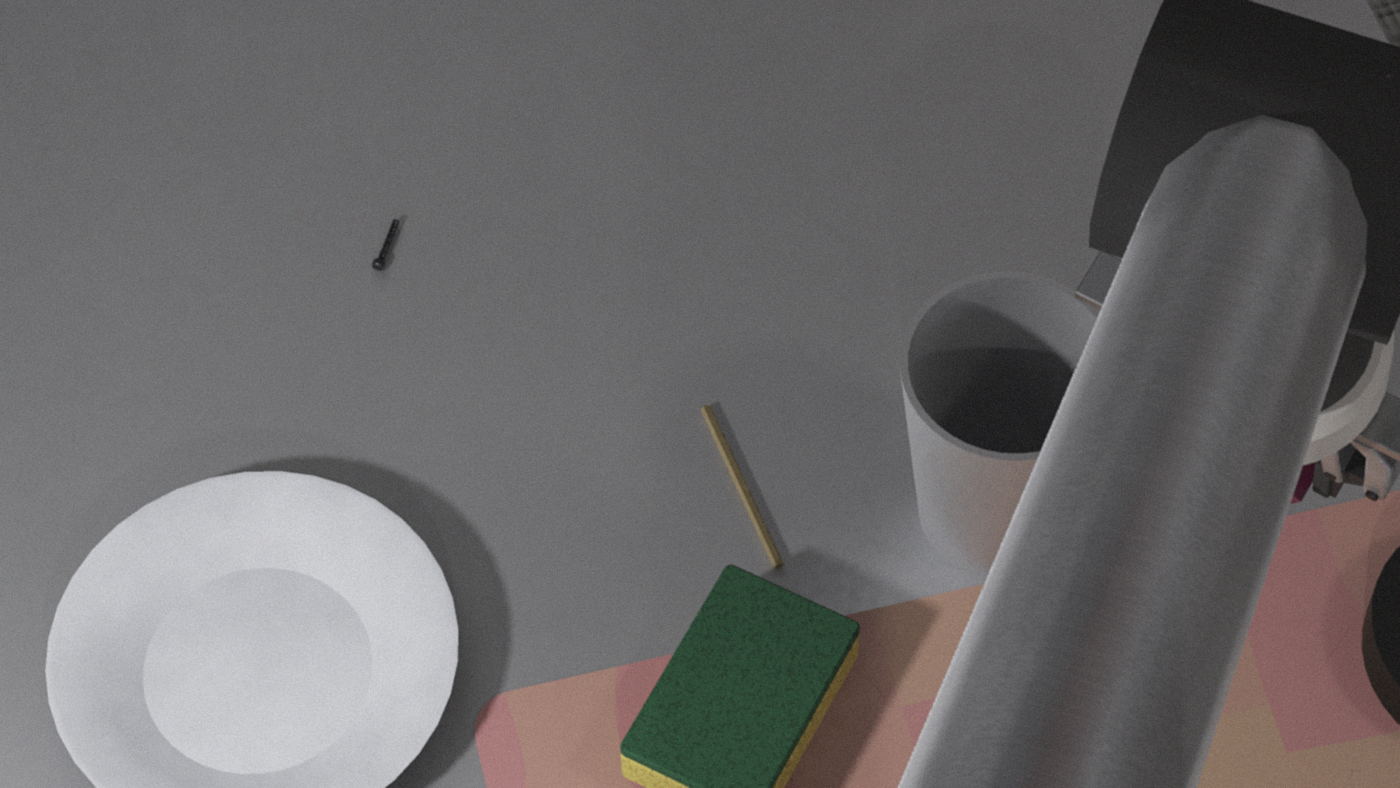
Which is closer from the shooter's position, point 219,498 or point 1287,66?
point 1287,66

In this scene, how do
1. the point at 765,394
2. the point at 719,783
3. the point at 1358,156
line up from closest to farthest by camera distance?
the point at 1358,156, the point at 719,783, the point at 765,394

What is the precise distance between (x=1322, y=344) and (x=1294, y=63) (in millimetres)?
92

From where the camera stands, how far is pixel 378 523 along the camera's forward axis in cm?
131.8

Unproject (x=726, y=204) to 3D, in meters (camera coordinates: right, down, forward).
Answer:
(0.011, -0.082, 1.419)

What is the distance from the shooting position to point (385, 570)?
131.3cm

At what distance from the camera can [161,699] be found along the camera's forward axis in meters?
1.295

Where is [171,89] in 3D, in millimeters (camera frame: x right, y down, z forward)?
(-234, -135, 1454)

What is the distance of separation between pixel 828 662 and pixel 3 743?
325mm

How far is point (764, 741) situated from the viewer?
1.257 m

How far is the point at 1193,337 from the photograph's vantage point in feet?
2.623

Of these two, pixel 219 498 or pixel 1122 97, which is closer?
pixel 219 498

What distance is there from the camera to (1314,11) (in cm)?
147.0

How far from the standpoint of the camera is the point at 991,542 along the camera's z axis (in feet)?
4.242

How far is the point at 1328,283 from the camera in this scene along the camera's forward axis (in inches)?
33.02

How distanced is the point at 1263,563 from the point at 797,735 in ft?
1.642

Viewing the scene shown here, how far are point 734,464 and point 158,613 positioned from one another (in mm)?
240
